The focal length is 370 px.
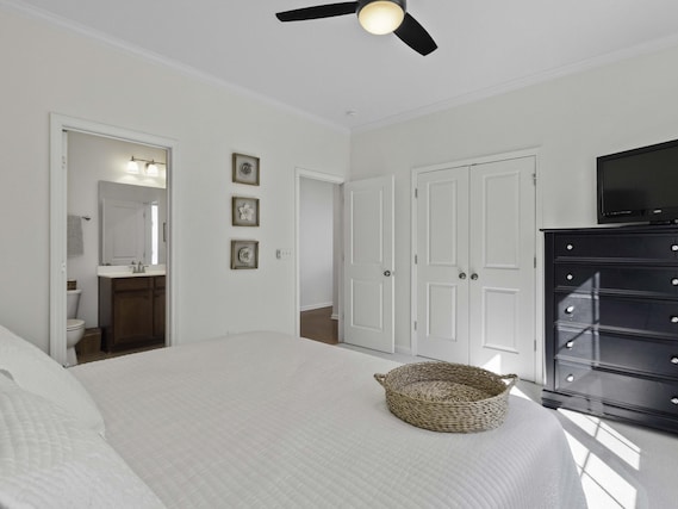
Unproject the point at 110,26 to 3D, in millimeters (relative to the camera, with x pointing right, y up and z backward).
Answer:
(-1587, 1583, -2654)

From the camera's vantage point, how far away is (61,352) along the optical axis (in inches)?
104

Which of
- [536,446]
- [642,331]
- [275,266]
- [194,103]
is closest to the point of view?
[536,446]

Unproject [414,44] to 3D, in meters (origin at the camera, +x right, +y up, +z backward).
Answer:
(0.44, 1.21, -2.13)

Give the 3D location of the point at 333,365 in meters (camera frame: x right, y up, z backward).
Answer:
(-0.03, -0.51, -1.72)

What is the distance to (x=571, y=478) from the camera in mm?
1166

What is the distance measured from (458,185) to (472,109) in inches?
29.7

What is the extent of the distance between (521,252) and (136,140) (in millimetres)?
3365

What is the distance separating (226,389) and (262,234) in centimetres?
250

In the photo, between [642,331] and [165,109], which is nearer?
[642,331]

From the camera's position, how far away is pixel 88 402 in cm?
118

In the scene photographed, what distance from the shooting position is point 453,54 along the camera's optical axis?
287 cm

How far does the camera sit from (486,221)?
3521 millimetres

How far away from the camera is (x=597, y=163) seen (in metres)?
2.73

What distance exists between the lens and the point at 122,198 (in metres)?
4.68

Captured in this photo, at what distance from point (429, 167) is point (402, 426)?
3252mm

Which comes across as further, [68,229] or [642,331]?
[68,229]

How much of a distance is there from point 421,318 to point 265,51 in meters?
2.94

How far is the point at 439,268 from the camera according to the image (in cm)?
388

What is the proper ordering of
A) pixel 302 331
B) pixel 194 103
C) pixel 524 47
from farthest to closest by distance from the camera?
pixel 302 331, pixel 194 103, pixel 524 47

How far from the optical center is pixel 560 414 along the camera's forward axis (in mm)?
2571

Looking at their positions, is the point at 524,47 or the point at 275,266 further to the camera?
the point at 275,266

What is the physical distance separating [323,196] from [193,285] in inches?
172
